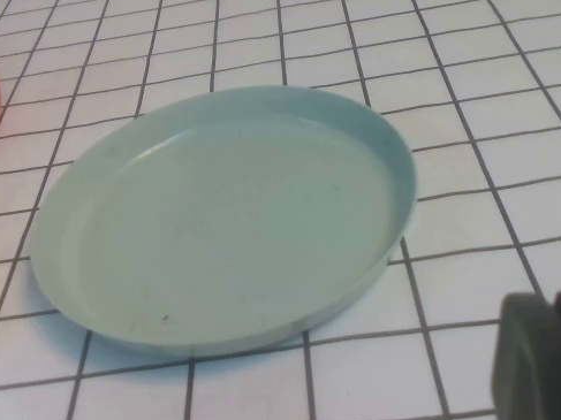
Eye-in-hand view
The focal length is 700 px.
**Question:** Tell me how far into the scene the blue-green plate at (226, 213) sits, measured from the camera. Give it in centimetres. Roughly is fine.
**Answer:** 38 centimetres

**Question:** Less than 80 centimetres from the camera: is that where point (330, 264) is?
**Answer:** yes

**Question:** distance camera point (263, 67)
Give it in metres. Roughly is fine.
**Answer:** 0.49 metres

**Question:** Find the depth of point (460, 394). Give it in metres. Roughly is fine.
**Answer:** 0.27 metres

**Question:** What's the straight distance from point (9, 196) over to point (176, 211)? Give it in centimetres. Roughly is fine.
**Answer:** 11 centimetres

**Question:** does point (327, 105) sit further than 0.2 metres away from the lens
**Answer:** yes

